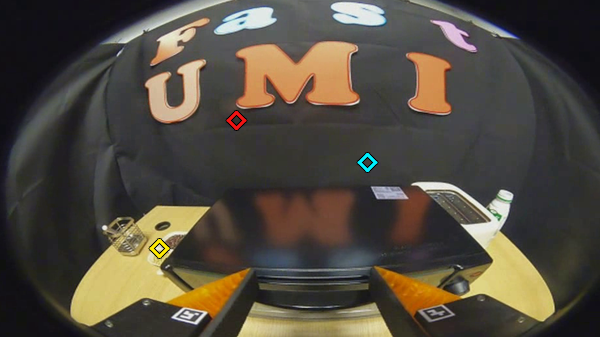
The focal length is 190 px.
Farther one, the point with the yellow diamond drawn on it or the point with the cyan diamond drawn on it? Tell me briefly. The more distant is the point with the cyan diamond drawn on it.
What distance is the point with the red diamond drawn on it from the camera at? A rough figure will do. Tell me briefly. I'd say 60 centimetres.
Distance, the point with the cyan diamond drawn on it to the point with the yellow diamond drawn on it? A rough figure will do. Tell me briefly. It's about 64 centimetres.
